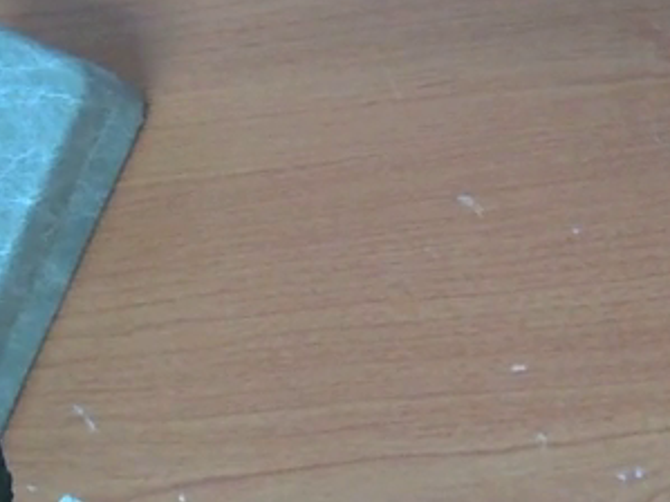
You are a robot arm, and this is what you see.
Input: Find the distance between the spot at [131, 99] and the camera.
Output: 27.5 centimeters.
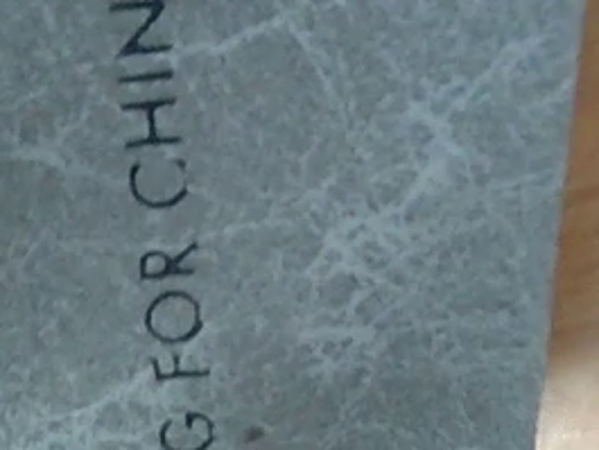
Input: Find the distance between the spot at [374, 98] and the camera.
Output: 6.5 centimeters.
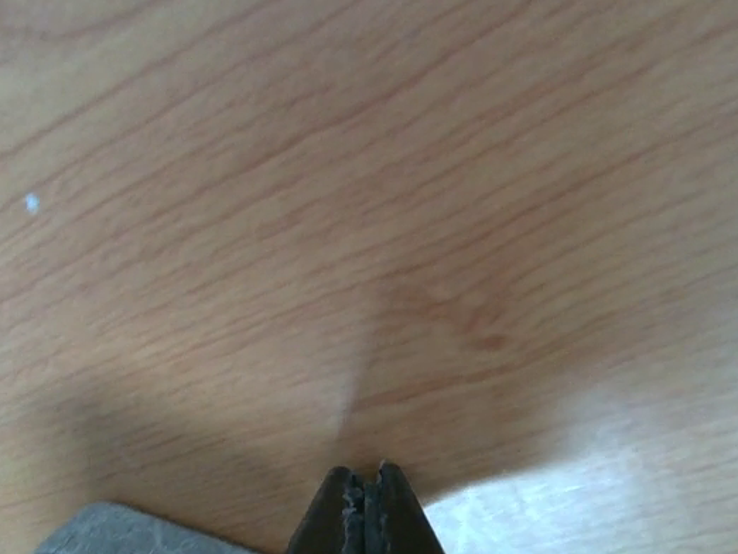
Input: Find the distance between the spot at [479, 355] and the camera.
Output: 8.2 centimeters.
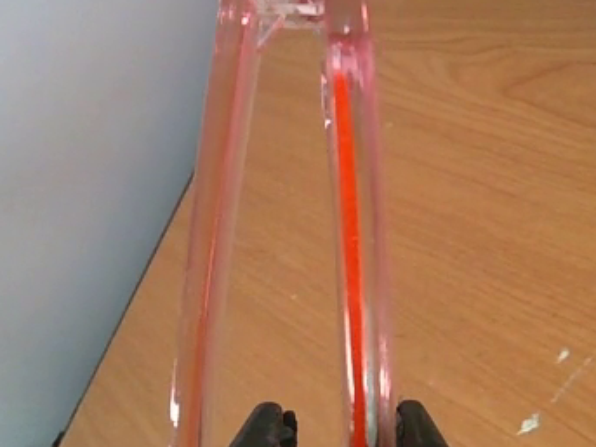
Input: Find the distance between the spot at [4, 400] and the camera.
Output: 72.0 centimeters.
